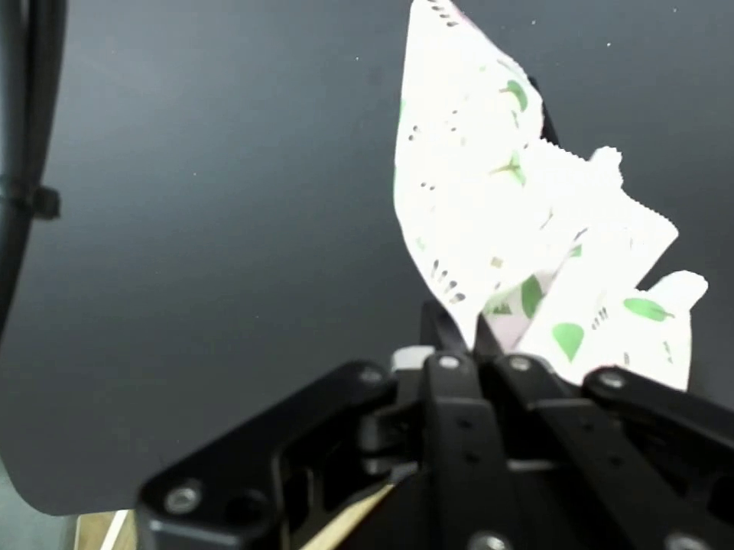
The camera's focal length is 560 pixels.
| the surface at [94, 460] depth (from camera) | 65.0 cm |
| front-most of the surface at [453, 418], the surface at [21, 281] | the surface at [453, 418] |
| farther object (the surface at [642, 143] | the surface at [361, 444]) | the surface at [642, 143] |
